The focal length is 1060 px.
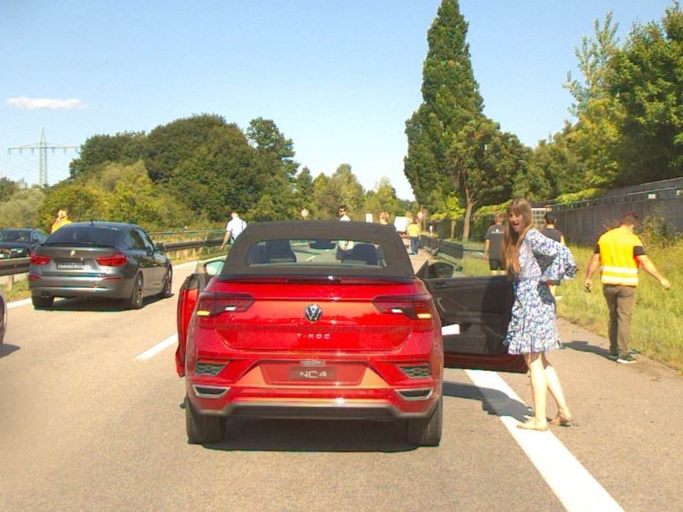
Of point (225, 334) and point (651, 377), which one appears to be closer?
point (225, 334)

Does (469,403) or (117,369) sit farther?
(117,369)

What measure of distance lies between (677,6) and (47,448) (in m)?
26.8

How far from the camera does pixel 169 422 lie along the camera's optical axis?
27.3ft

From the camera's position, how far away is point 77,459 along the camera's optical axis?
6.95 m

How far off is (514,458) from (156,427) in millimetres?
2776

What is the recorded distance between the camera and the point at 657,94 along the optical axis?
30.6m

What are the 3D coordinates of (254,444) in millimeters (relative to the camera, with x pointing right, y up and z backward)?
(-566, -1175, -6988)

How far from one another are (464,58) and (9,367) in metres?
55.6

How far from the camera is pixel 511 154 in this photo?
52.8 metres

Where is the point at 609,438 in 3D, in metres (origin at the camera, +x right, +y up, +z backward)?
(1.95, -1.26, -7.74)

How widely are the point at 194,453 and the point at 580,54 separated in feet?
128

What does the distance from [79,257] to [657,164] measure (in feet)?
69.1

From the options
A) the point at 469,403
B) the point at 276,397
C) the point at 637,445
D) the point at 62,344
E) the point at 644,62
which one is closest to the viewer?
the point at 276,397

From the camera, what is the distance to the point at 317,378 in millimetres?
6888

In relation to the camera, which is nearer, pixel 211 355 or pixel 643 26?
pixel 211 355

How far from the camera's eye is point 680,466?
686cm

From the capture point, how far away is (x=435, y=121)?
63.6 m

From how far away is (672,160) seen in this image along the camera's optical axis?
100ft

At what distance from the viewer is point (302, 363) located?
6947 millimetres

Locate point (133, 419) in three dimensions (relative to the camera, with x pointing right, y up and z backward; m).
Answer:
(-1.61, -1.21, -8.32)

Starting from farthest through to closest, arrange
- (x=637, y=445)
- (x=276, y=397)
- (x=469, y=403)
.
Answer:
1. (x=469, y=403)
2. (x=637, y=445)
3. (x=276, y=397)

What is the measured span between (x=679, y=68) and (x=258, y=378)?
2471cm
